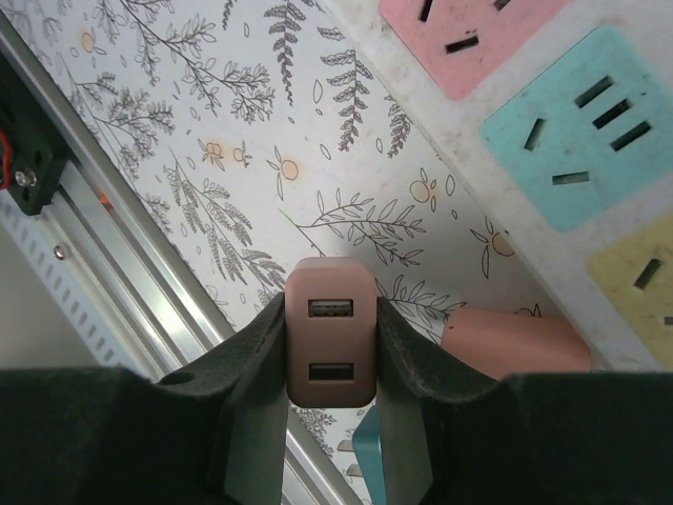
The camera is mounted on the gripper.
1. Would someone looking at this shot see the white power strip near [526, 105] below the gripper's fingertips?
no
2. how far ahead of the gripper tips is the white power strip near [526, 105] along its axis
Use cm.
0.8
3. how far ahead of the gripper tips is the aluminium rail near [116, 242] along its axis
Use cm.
8.3
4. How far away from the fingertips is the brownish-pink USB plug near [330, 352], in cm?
3.5
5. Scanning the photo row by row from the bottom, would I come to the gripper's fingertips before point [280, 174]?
yes
